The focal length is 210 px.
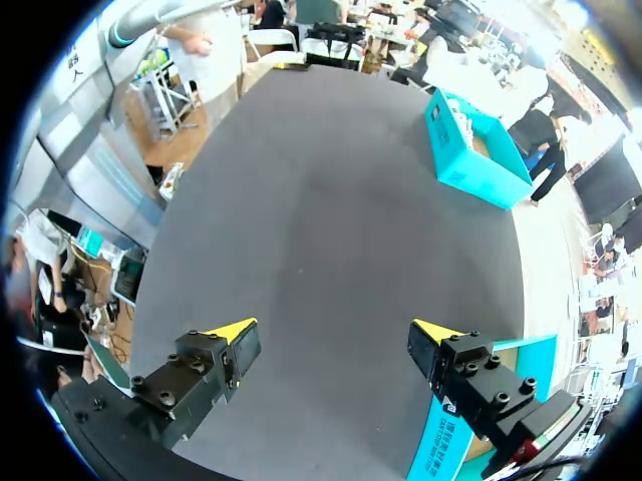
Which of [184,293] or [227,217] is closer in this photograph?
[184,293]

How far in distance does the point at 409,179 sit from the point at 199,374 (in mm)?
536

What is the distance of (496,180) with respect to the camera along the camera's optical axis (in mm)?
428

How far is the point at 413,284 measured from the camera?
15.48 inches

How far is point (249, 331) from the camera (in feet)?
0.307

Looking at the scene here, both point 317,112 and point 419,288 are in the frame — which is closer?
point 419,288

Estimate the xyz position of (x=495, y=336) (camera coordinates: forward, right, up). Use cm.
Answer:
(37.5, 39.4, -22.1)

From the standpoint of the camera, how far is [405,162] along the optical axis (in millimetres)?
506

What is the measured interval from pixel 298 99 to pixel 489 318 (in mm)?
828

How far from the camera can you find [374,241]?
0.414 meters

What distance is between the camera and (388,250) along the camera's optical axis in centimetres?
41.1

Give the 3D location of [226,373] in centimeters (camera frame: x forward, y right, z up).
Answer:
(6.7, -4.5, -5.2)

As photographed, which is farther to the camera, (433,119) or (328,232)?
(433,119)

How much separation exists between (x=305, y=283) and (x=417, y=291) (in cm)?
21.8

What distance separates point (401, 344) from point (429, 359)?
0.307m

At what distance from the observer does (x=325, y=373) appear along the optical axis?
1.036 ft

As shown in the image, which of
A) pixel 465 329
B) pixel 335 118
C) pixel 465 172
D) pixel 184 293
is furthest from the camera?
pixel 335 118

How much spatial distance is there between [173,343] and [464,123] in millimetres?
927

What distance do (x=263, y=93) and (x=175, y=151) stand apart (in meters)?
1.407

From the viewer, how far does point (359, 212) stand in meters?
0.431

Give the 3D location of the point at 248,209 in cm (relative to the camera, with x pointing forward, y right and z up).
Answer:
(39.9, -17.6, 7.4)

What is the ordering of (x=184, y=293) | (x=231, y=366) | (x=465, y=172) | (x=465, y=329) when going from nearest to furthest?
(x=231, y=366), (x=184, y=293), (x=465, y=329), (x=465, y=172)

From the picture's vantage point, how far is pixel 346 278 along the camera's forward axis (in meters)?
0.380
